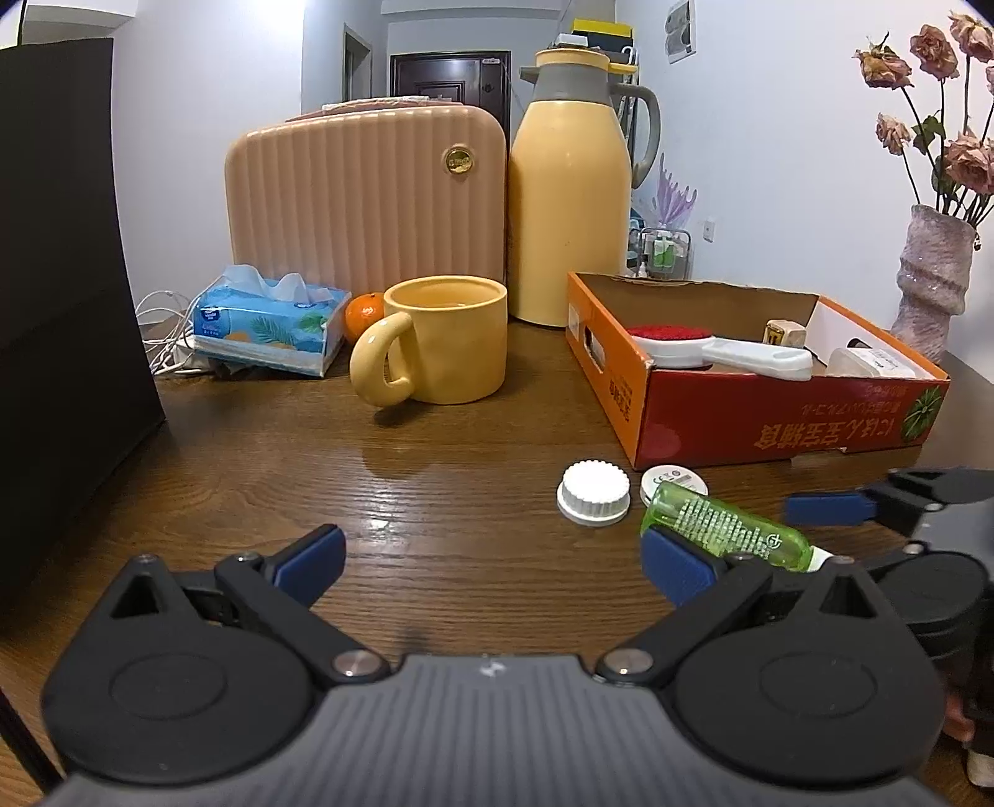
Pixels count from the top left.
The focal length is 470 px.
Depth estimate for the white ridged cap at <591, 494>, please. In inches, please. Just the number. 9.6
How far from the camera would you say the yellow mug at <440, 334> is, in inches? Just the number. 12.7
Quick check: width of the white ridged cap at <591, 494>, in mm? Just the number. 39
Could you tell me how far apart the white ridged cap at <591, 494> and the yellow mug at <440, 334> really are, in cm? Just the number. 15.7
